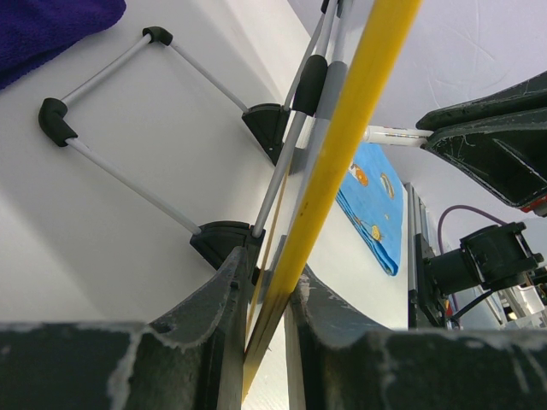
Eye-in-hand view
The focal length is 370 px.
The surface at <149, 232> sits 20.4 cm from the camera.
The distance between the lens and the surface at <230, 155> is 30.3 cm.
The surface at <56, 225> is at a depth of 16.4 cm.
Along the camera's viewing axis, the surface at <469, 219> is 86.1 cm out.
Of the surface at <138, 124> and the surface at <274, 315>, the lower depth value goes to the surface at <274, 315>.
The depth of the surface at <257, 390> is 21.6 cm.
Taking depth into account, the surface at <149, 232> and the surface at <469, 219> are 84.1 cm apart.
